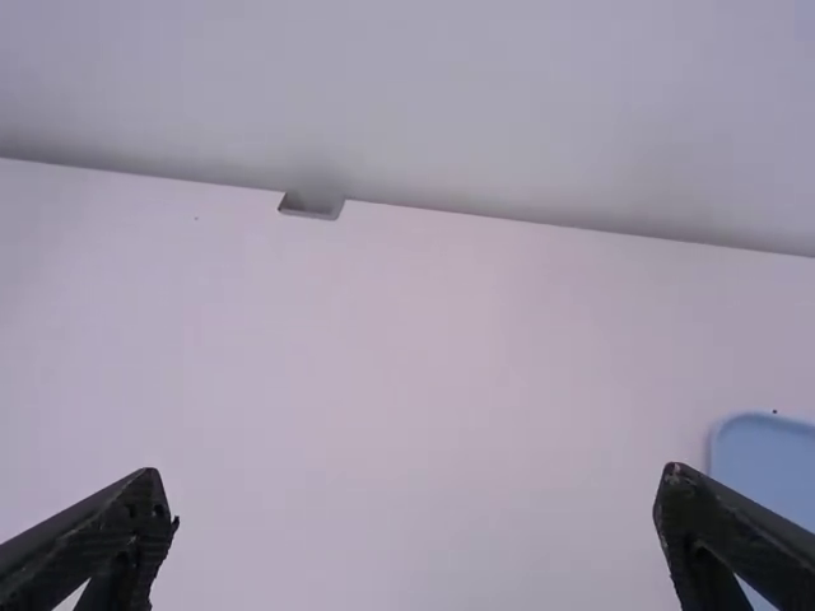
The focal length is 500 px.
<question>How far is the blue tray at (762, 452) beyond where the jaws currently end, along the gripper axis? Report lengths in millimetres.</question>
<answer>196 millimetres or so.</answer>
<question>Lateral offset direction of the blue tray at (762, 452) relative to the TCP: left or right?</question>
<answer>Right.</answer>
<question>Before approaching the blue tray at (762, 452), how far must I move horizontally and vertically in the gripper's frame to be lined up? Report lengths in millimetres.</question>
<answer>It's 243 millimetres to the right and 165 millimetres down in the gripper's frame.</answer>
